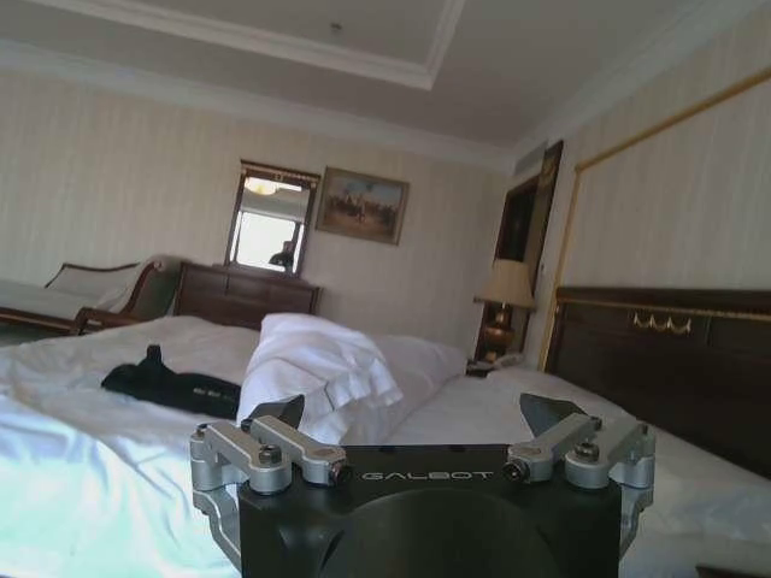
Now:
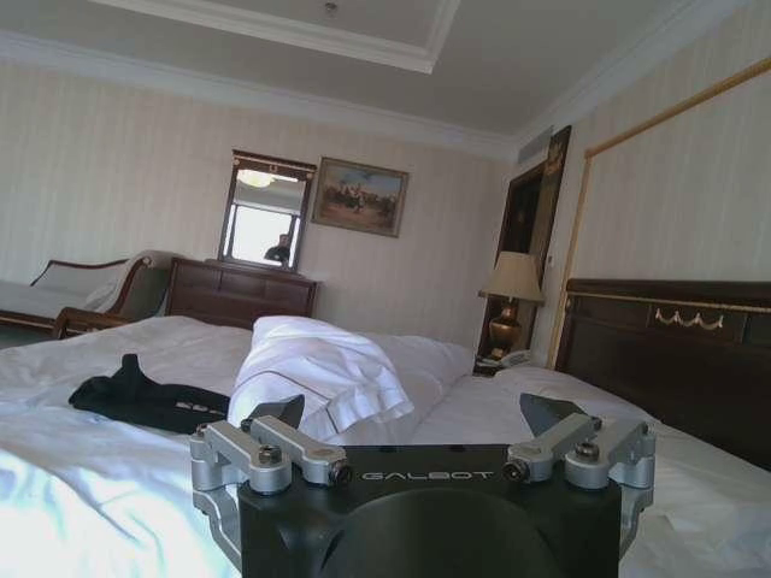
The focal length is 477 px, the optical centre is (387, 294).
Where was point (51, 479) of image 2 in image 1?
[95, 443]
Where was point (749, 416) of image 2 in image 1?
[712, 411]
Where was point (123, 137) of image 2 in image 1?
[135, 146]
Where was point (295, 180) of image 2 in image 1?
[300, 188]
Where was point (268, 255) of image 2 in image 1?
[272, 261]
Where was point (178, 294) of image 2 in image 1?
[186, 297]
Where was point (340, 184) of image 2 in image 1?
[343, 193]
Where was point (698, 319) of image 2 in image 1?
[669, 324]
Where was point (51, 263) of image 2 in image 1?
[64, 266]
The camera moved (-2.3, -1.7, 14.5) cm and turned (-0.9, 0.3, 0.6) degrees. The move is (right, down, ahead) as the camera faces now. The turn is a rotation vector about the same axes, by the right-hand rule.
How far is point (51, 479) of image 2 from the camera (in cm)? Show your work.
Match in image 1: (95, 443)
Lens distortion: small
Without the rotation = (95, 443) rotated by (0.9, -0.3, -0.6) degrees = (95, 438)
Disparity in x = 95 - 51 = 44 px
Pixels from centre = 95 - 387 = -292 px
Depth = (focal length × move right - pixels from centre × move ahead) / disparity = (477 × (-2.3) - (-292) × 14.5) / 44 = (-1097.1 - (-4234)) / 44 = 3136.9 / 44 = 71.3 cm
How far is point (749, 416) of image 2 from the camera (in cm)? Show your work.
Match in image 1: (712, 411)
Lens distortion: small
Without the rotation = (712, 411) rotated by (0.9, -0.3, -0.6) degrees = (708, 399)
Disparity in x = 708 - 749 = -41 px
Pixels from centre = 708 - 387 = 321 px
Depth = (focal length × move right - pixels from centre × move ahead) / disparity = (477 × (-2.3) - 321 × 14.5) / (-41) = (-1097.1 - 4654.5) / (-41) = -5751.6 / (-41) = 140.3 cm
